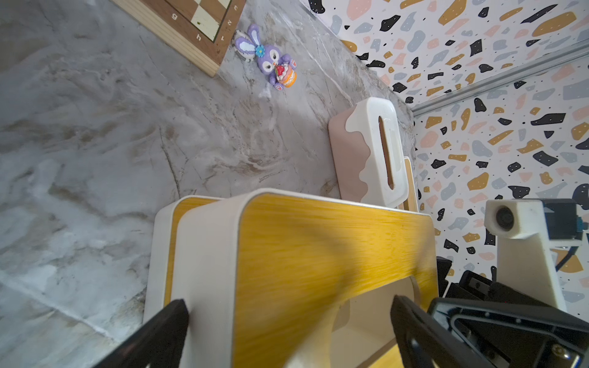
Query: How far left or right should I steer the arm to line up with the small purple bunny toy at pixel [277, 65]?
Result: My estimate is 0.02 metres left.
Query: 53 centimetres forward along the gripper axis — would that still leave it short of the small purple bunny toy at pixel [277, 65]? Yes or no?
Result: No.
